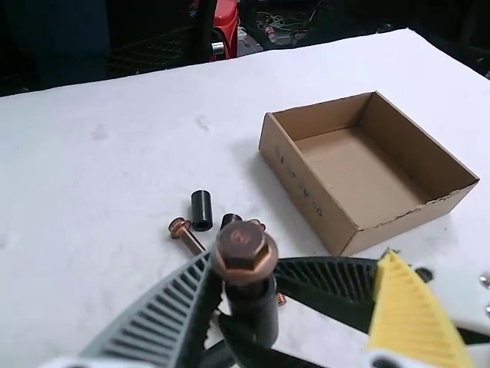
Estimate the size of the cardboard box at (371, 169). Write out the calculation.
Actual size ≈ 18.2 cm
Opposite edges: (326, 101), (411, 228)
Apparent size = √((411 - 326)² + (228 - 101)²) = 153 px
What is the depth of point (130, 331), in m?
0.087
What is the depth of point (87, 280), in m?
0.304
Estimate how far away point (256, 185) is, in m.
0.396
